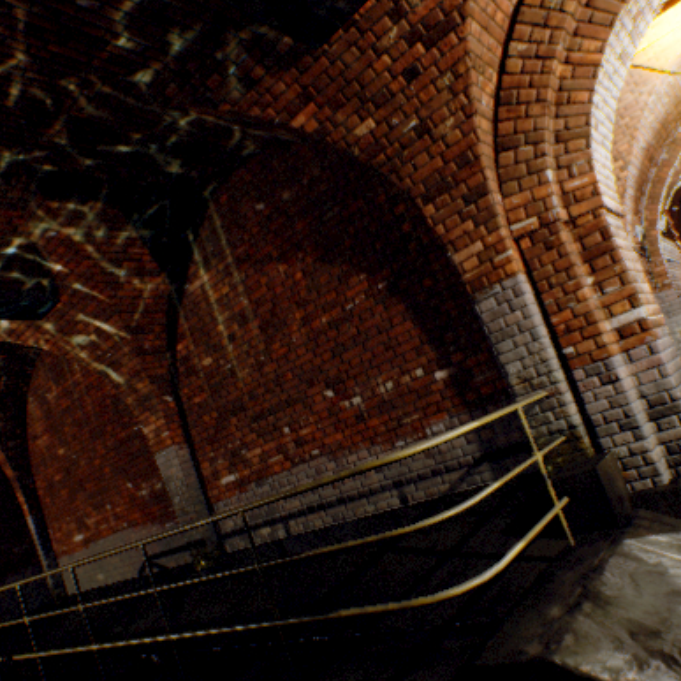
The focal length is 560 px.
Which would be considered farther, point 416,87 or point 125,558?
point 125,558

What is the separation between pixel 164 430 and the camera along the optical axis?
24.3ft

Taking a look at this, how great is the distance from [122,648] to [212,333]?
3933mm

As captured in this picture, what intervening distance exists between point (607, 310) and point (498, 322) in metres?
0.82

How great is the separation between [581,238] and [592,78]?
3.77 ft

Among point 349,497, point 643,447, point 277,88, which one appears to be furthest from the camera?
point 349,497

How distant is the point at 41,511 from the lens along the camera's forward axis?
10.2 meters

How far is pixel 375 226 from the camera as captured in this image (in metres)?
5.48

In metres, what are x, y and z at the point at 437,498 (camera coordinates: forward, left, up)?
(5.14, -0.91, -1.50)

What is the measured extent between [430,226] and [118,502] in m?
6.67

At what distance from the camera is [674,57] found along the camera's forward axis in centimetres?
714

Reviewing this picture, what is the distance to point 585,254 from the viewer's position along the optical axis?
4.38 m

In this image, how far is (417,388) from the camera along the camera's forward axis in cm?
530

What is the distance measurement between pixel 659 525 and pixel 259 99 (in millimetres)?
4421

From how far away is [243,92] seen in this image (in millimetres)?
4749

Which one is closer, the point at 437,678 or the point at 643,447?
the point at 437,678

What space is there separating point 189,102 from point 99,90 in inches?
26.5

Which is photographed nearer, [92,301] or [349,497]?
[349,497]

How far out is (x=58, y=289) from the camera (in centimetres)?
687

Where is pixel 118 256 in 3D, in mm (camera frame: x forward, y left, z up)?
(6692, 2543, 941)

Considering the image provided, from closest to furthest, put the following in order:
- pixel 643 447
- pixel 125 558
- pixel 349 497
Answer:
pixel 643 447 < pixel 349 497 < pixel 125 558

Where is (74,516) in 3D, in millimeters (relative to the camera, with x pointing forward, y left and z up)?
(9555, 4521, -3029)

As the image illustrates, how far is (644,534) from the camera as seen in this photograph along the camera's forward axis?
3.55m
